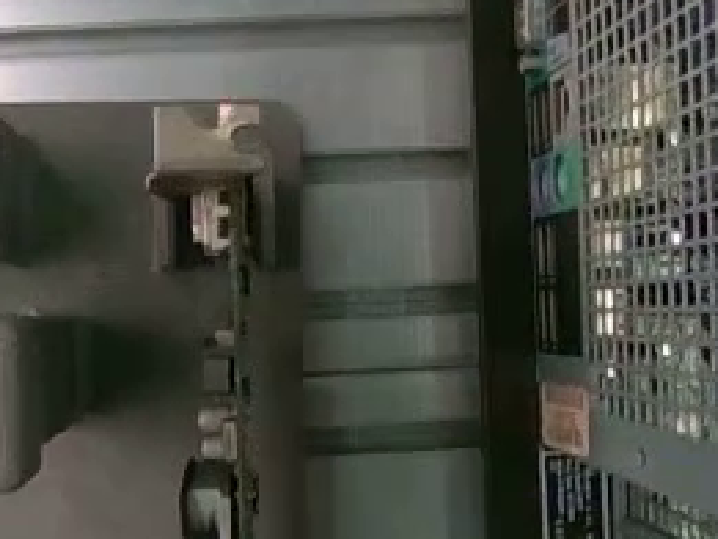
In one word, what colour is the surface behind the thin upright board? Grey
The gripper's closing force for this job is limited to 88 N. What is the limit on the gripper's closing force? 88 N
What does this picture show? A close view of a thin circuit board with a metal connector at its end, seen edge-on over a grey surface, with the perforated metal panel and ports of a computer case on the right.
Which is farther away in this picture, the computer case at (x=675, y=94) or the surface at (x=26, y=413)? computer case at (x=675, y=94)
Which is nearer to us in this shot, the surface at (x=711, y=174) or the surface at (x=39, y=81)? surface at (x=711, y=174)
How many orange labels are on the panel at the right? One orange label
